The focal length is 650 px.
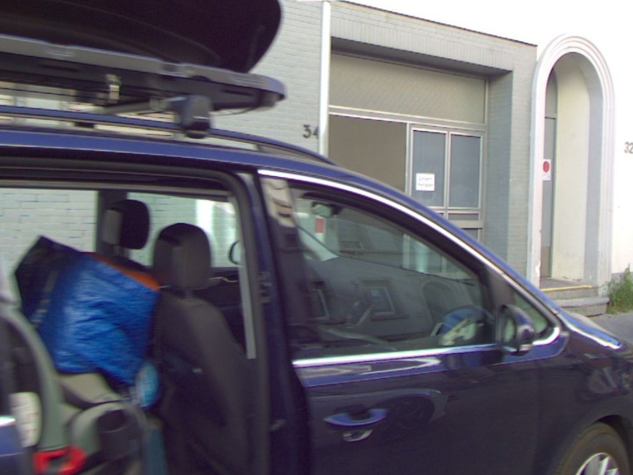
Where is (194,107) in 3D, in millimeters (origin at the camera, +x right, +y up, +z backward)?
(-368, 376, -1919)

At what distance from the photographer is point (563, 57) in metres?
9.40

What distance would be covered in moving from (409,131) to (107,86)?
20.3ft

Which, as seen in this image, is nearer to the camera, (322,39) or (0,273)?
(0,273)

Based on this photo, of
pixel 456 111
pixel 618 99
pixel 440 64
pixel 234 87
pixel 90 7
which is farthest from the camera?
pixel 618 99

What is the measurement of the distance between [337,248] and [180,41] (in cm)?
157

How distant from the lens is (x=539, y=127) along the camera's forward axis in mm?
9613

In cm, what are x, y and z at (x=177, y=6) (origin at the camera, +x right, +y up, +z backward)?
(-57, 90, -257)

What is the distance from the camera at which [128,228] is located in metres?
2.59

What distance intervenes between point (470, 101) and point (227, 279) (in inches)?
234

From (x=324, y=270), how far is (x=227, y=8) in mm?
1768

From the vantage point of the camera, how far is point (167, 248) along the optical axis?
6.68 feet

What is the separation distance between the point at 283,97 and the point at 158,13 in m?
3.64

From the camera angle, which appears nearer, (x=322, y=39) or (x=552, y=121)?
(x=322, y=39)

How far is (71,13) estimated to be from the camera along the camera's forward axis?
2.43m

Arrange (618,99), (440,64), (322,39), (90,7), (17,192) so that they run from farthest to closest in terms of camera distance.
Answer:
(618,99) > (440,64) > (322,39) > (90,7) > (17,192)

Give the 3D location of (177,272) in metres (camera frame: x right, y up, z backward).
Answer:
(-0.43, -0.10, -2.00)

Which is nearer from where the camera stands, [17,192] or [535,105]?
[17,192]

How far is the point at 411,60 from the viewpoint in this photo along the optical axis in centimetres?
755

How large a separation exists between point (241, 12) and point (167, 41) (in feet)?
1.09

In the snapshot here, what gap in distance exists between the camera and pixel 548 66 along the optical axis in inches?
378

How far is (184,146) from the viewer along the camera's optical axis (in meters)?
1.87

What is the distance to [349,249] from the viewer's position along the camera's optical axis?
12.5 ft
